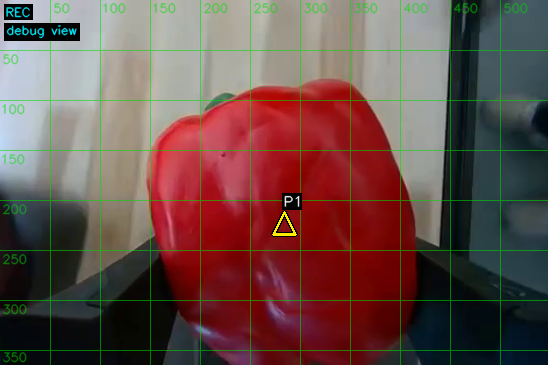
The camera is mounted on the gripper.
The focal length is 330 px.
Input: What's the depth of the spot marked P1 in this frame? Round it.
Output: 7cm.
